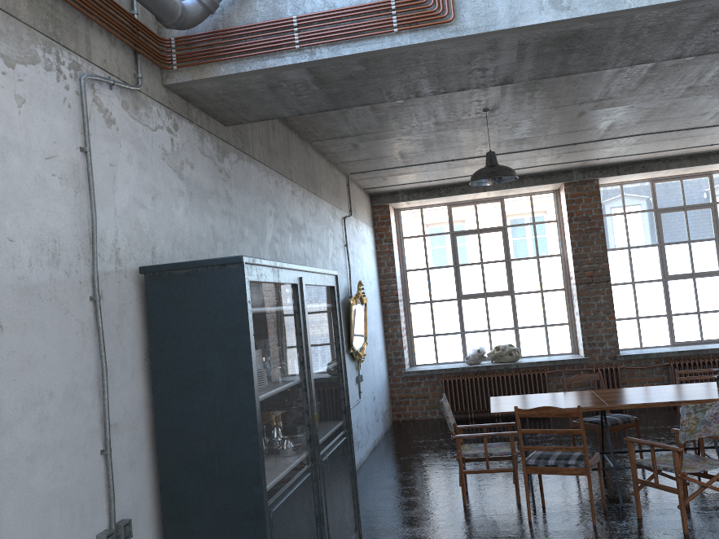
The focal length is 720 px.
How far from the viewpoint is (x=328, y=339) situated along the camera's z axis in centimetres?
552

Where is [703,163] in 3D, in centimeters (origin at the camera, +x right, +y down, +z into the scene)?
(545, -168, 1156)

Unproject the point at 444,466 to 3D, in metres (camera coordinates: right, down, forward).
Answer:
(1.00, 2.35, 8.67)

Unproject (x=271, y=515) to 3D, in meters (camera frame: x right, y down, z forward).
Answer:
(-0.45, 1.26, 3.72)

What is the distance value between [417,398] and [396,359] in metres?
0.74

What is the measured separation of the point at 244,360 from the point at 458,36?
2.12 metres

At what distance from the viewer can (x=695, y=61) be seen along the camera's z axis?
21.5 ft

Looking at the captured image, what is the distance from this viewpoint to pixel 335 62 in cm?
422

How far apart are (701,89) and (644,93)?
0.62 m

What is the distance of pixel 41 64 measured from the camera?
10.1 feet

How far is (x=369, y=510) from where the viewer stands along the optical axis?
23.3 feet

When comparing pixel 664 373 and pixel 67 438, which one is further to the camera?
pixel 664 373

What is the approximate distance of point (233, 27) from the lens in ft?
13.8

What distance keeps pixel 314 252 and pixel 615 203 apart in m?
6.90

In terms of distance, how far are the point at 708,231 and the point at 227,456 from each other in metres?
11.0

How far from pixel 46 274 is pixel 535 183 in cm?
1006

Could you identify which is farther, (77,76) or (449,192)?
(449,192)

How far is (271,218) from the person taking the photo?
20.8 ft

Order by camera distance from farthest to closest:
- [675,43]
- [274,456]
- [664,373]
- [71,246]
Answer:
[664,373], [675,43], [274,456], [71,246]

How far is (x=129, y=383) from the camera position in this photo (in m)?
3.57

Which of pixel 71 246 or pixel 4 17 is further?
pixel 71 246

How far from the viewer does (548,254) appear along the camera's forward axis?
12.8 metres

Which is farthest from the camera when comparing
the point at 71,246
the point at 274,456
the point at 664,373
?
the point at 664,373
